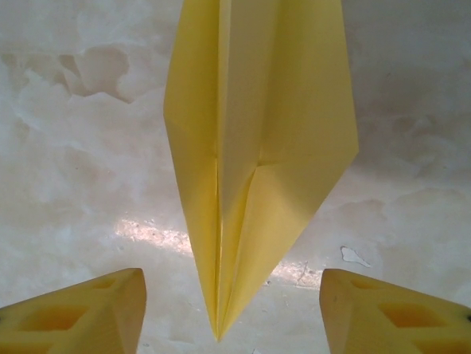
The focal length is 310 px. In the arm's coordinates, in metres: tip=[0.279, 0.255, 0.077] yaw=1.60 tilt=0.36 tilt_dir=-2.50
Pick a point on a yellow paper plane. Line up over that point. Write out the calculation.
Yellow paper plane: pixel (285, 76)
Spot straight below the gripper: (251, 240)
Offset right in the image: about 0.013 m
Offset up in the image: about 0.064 m
Image right, in the arm's axes = (cos(yaw), sin(yaw)) = (cos(1.60), sin(1.60)) = (-0.029, 1.000)
Image up, in the arm's axes = (-sin(yaw), cos(yaw)) = (-1.000, -0.029)
Move = offset right * image right + offset up * image up = 0.013 * (-0.029, 1.000) + 0.064 * (-1.000, -0.029) = (-0.064, 0.011) m
Target = tip + move = (0.279, 0.255) + (-0.064, 0.011) = (0.215, 0.266) m
Length of the move = sqrt((-0.064)^2 + 0.011^2) = 0.065 m
Lined up before moving (within 0.02 m)? 0.065 >= 0.02, so no
